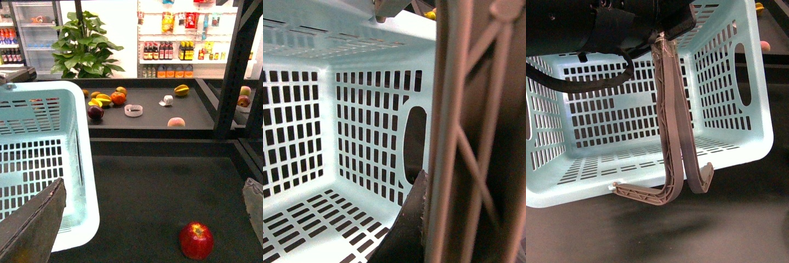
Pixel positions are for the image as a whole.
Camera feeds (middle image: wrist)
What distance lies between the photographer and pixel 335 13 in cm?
11.9

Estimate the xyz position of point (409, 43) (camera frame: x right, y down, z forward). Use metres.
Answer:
(0.014, -0.082, 0.203)

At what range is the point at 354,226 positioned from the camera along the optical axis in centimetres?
29.7

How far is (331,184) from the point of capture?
0.372 m

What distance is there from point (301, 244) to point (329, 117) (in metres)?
0.179

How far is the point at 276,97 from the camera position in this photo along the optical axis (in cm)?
29.3

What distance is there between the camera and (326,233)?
0.283 meters

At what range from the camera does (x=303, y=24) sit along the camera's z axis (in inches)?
5.43

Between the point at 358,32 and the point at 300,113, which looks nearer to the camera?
the point at 358,32

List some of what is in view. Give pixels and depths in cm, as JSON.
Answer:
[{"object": "basket", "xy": [381, 60], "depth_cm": 26.3}]

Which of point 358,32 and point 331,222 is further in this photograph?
point 331,222

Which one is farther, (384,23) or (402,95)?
(402,95)

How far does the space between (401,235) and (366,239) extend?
0.233 meters

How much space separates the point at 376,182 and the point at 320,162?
0.341ft

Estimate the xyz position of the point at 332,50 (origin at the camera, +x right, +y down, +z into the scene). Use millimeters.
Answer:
(-69, -91, 249)

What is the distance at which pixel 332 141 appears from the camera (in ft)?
1.196

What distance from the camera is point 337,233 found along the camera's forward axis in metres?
0.284

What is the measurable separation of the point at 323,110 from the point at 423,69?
182 millimetres
